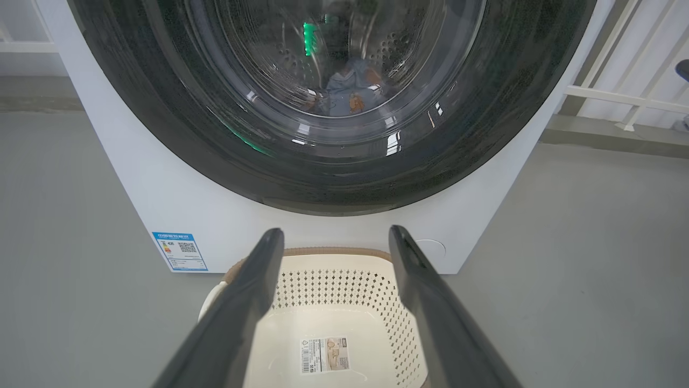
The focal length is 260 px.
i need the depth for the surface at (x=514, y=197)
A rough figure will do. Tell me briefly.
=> It's roughly 83 cm from the lens.
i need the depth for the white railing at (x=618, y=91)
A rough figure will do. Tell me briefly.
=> It's roughly 110 cm from the lens.
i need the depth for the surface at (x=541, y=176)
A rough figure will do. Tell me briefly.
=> It's roughly 95 cm from the lens.
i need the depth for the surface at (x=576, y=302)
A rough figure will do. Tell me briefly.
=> It's roughly 53 cm from the lens.
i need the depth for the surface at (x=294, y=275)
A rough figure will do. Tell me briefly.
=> It's roughly 44 cm from the lens.
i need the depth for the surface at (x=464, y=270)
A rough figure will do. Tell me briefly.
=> It's roughly 58 cm from the lens.
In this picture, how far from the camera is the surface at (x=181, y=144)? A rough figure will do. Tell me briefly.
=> Around 30 cm.
